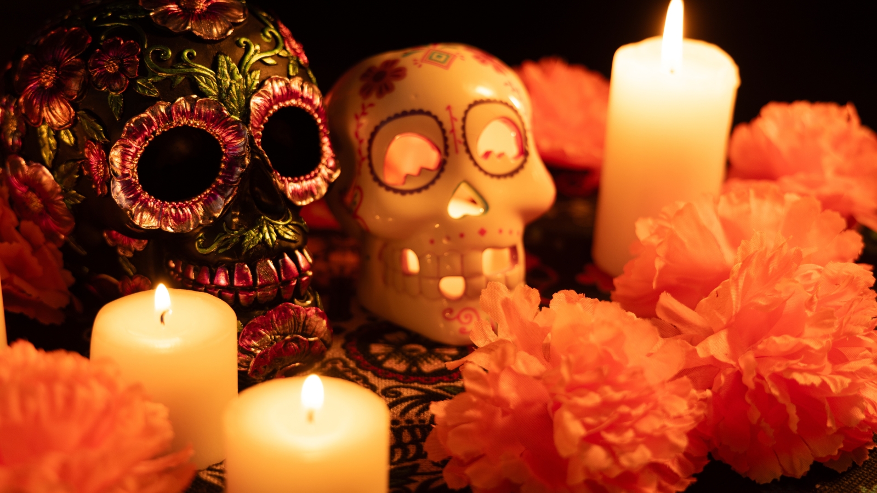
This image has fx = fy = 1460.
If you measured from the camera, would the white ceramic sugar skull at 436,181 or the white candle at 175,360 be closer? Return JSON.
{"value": "white candle"}
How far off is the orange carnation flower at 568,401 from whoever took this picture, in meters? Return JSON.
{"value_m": 0.444}
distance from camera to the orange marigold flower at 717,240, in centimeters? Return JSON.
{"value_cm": 52.2}
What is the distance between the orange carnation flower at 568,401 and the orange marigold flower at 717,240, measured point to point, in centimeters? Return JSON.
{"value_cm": 11.0}
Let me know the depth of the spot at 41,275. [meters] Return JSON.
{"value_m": 0.537}
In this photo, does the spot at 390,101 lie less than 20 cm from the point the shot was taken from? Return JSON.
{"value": false}
